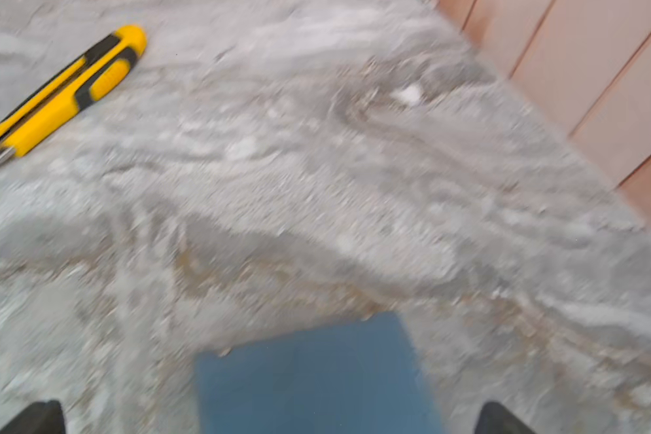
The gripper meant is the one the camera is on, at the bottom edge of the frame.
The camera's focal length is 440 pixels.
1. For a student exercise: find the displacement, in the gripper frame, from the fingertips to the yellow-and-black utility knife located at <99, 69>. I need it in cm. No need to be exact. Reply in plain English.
The fingertips need to go 13 centimetres to the left, 1 centimetre up and 26 centimetres forward.
